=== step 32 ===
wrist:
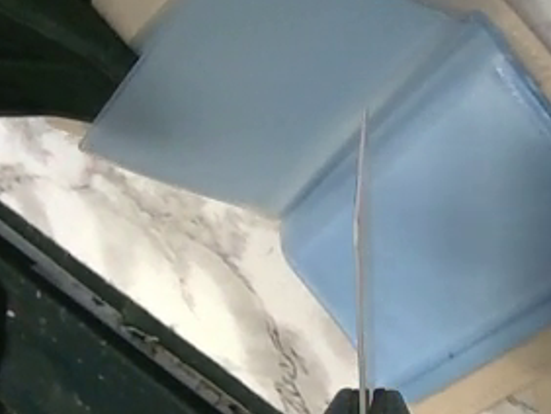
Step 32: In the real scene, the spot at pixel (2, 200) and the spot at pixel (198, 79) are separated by 200 millimetres, point to point.
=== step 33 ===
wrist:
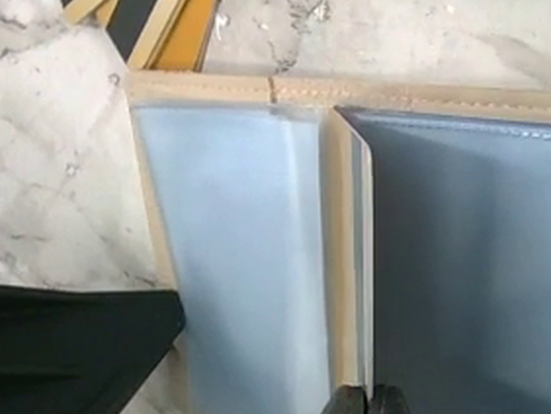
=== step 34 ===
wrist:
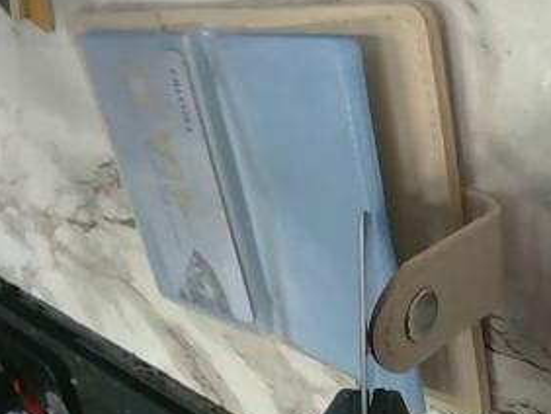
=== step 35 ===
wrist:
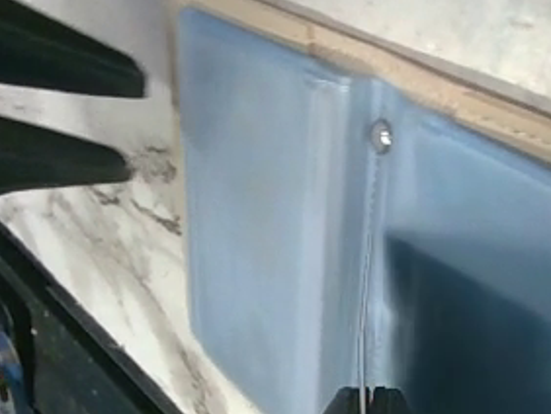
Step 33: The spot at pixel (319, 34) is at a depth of 178 millimetres.
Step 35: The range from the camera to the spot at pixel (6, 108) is 346 millimetres.
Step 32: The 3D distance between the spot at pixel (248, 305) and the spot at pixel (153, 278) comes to 50 millimetres.
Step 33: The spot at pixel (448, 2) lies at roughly 152 millimetres from the camera.
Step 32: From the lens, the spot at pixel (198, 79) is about 194 millimetres away.
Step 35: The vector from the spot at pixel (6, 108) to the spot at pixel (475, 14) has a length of 258 millimetres.
